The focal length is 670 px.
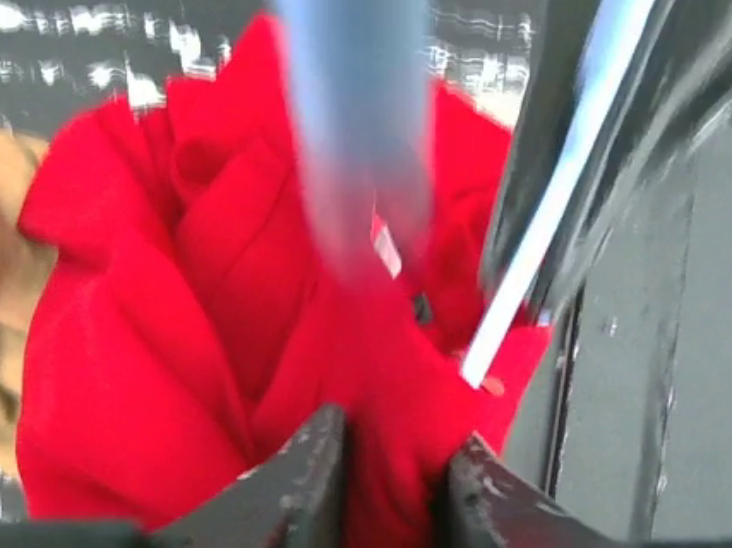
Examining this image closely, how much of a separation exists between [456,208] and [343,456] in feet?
0.862

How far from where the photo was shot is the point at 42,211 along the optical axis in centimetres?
34.1

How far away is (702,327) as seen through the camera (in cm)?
39.6

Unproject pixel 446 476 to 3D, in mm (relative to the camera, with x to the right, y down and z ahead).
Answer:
(14, 36, 117)

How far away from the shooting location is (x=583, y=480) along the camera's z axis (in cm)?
38.5

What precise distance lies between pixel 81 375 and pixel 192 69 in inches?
8.78

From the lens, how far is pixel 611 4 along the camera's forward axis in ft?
0.297

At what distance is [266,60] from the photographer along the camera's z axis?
393 mm

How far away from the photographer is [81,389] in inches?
12.54

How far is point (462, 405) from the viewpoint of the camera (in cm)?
11.6

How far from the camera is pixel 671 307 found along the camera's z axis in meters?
0.401

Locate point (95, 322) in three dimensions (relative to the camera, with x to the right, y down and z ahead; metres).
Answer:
(-0.130, 0.024, 0.328)

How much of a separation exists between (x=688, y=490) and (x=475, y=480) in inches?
13.69

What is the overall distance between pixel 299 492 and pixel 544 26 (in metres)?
0.073

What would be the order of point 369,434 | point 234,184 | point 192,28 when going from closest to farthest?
1. point 369,434
2. point 234,184
3. point 192,28

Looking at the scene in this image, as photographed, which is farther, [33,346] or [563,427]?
[563,427]

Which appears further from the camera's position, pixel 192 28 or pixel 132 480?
pixel 192 28

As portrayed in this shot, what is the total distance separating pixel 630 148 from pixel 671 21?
1.7 cm

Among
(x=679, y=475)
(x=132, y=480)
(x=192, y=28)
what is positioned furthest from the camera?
(x=192, y=28)

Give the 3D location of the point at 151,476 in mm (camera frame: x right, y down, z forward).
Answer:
(-99, 94, 308)

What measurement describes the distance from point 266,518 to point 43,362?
11.08 inches

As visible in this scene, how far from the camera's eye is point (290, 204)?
0.359 meters

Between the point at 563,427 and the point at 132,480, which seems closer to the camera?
the point at 132,480
